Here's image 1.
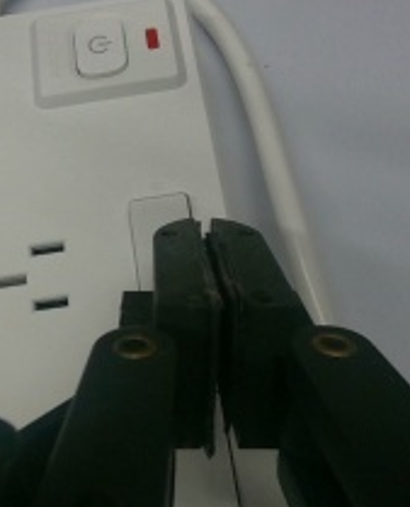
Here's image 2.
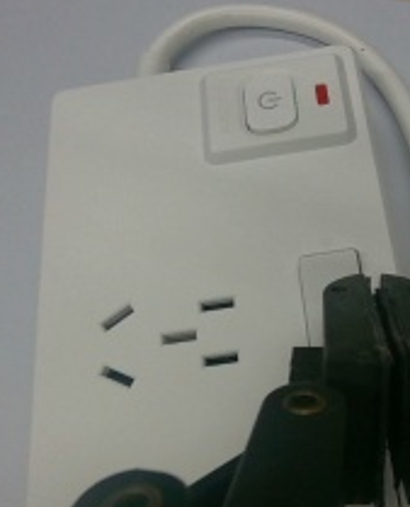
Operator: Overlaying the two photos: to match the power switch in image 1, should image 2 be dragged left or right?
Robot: left
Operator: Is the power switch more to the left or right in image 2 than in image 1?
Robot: right
